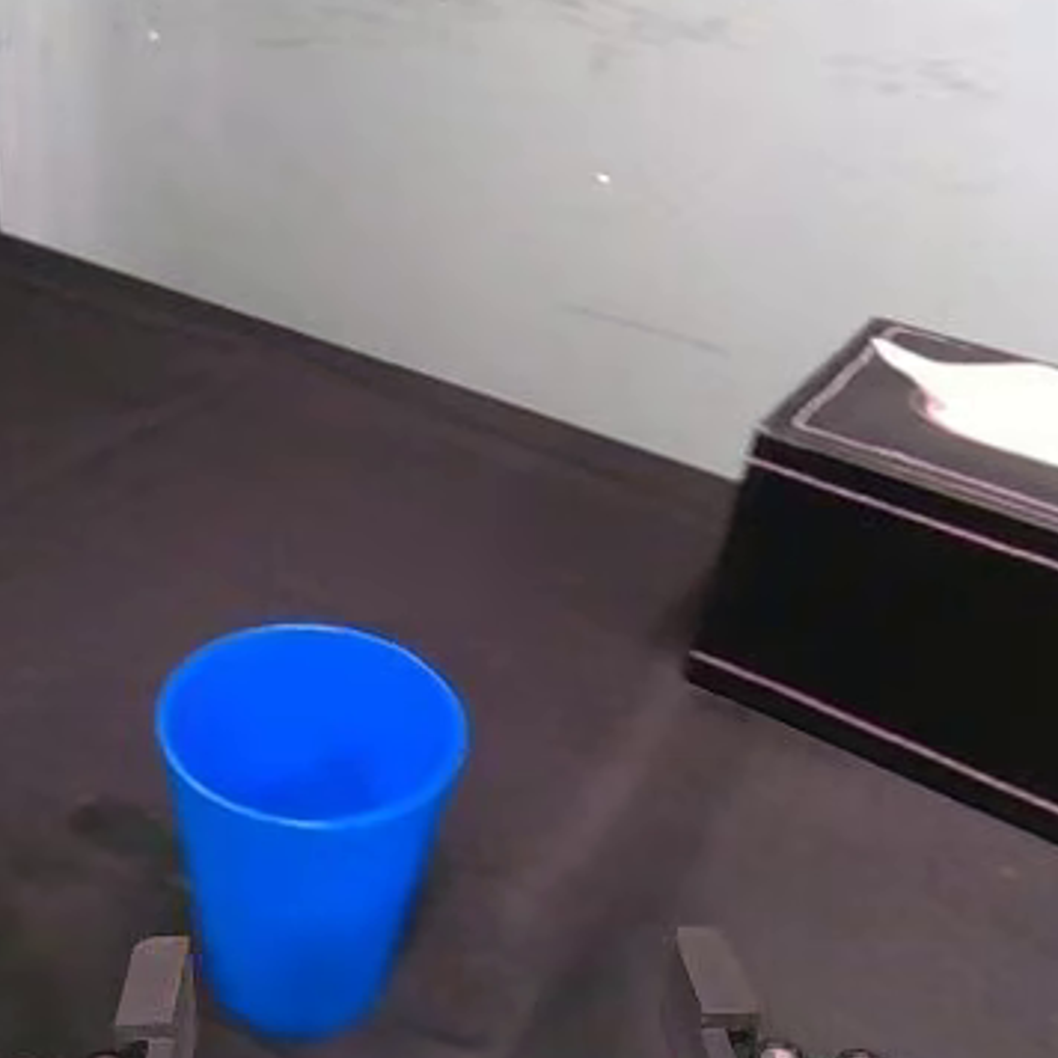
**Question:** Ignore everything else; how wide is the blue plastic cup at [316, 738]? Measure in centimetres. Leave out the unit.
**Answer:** 5.4

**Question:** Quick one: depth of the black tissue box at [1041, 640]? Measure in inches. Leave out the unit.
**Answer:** 12.6

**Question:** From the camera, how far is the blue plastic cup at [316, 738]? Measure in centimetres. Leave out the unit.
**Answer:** 28.4

